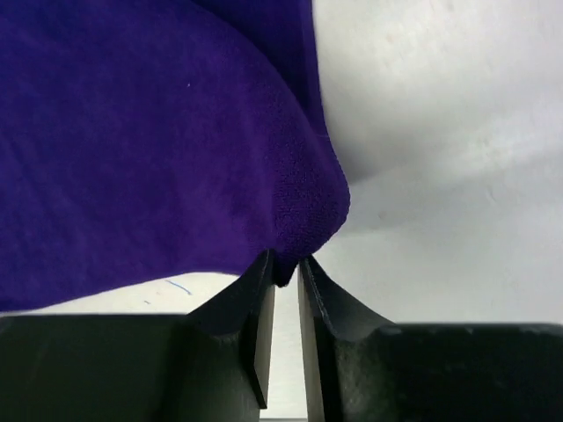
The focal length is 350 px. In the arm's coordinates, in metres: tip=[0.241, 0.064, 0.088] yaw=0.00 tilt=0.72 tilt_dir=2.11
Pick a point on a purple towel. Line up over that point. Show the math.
Purple towel: pixel (167, 151)
Spot straight below the gripper: (285, 258)
Gap right in the image ≈ -0.089 m
Gap up in the image ≈ 0.039 m
Image right, in the arm's axes = (cos(yaw), sin(yaw)) = (cos(0.00), sin(0.00)) = (1.000, 0.000)
Image up, in the arm's axes = (-sin(yaw), cos(yaw)) = (0.000, 1.000)
Move = gap right · image right + gap up · image up = -0.089 · (1.000, 0.000) + 0.039 · (0.000, 1.000) = (-0.089, 0.039) m
Goal = tip + move = (0.241, 0.064) + (-0.089, 0.039) = (0.152, 0.103) m
Length of the move = √((-0.089)² + 0.039²) = 0.097 m
Lined up before moving (within 0.02 m)? 0.097 ≥ 0.02, so no
